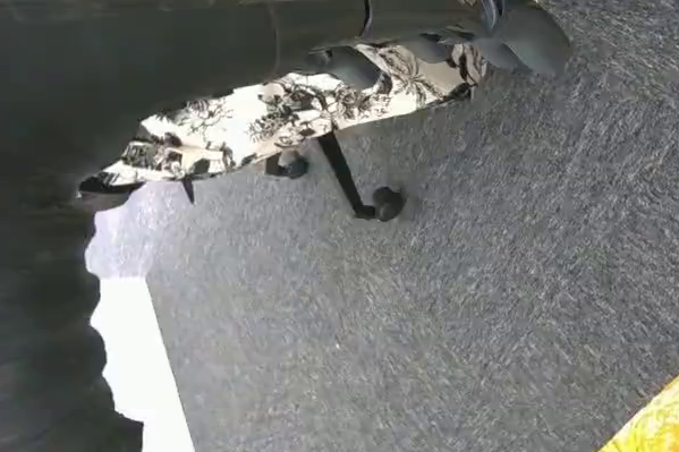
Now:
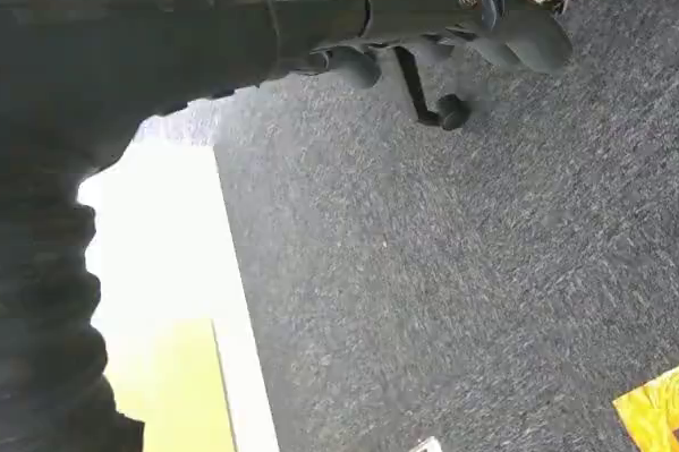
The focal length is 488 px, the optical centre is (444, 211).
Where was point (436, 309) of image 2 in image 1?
[399, 404]
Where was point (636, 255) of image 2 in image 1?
[579, 309]
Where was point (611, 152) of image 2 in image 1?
[538, 217]
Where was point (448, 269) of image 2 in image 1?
[405, 359]
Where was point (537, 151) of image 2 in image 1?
[472, 227]
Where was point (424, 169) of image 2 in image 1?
[367, 262]
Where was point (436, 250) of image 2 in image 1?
[391, 342]
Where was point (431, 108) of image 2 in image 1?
[366, 202]
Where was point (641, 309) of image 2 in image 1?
[594, 362]
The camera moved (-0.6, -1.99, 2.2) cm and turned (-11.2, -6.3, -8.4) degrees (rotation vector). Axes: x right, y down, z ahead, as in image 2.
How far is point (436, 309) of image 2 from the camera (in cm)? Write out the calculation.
Same point in image 1: (399, 404)
Lens distortion: small
Without the rotation = (399, 404) rotated by (11.2, 6.3, 8.4) degrees = (434, 296)
Disparity in y = 296 - 309 = -13 px
Pixels from centre = 296 - 211 = 85 px
Depth = (focal length * move down - pixels from centre * move ahead) / disparity = (488 * (-1.99) - 85 * 2.2) / (-13) = (-971.12 - 187) / (-13) = -1158.12 / (-13) = 89.1 cm
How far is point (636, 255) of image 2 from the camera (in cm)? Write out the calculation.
Same point in image 1: (579, 309)
Lens distortion: small
Without the rotation = (579, 309) rotated by (11.2, 6.3, 8.4) degrees = (626, 237)
Disparity in y = 237 - 255 = -18 px
Pixels from centre = 237 - 211 = 26 px
Depth = (focal length * move down - pixels from centre * move ahead) / disparity = (488 * (-1.99) - 26 * 2.2) / (-18) = (-971.12 - 57.2) / (-18) = -1028.32 / (-18) = 57.1 cm
